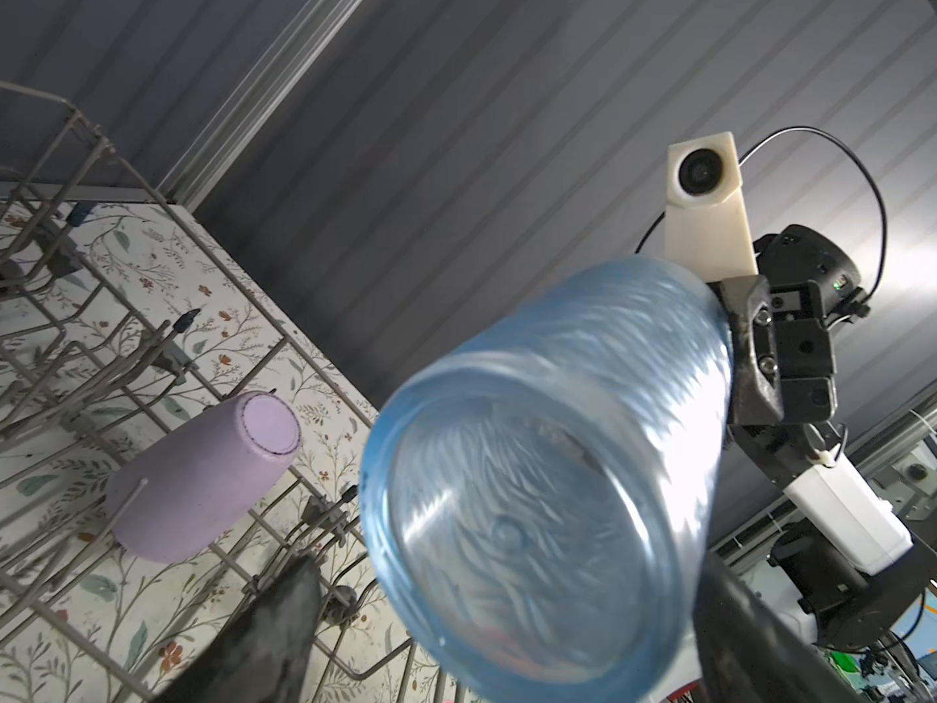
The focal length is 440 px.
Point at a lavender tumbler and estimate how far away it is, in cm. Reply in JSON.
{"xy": [220, 461], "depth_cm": 27.6}
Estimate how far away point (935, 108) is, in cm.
61.3
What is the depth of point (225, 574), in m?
0.36
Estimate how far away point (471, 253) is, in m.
0.69
